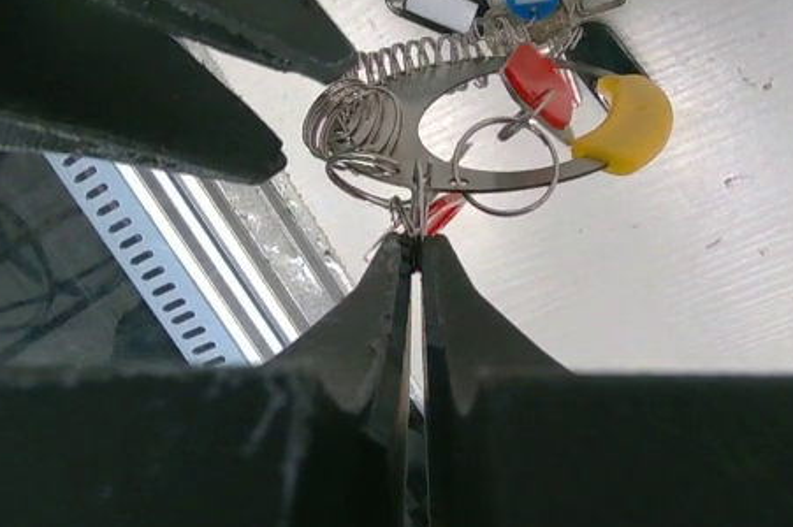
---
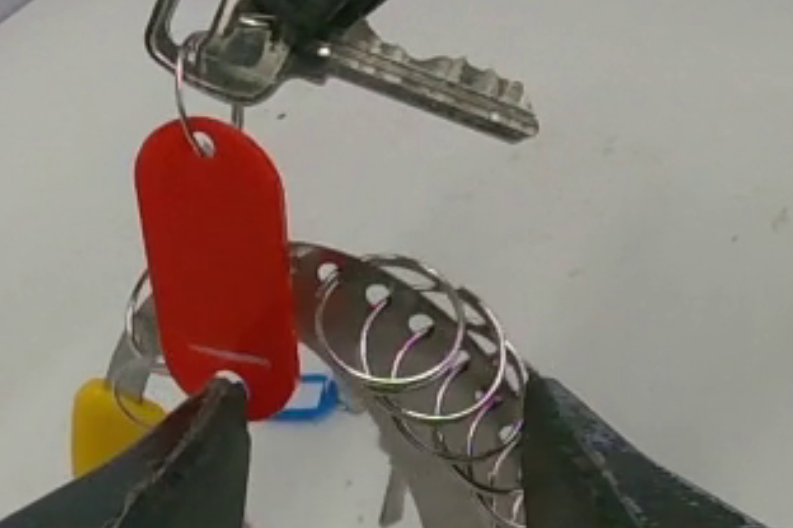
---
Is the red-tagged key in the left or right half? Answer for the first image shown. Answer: right
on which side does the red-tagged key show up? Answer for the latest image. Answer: left
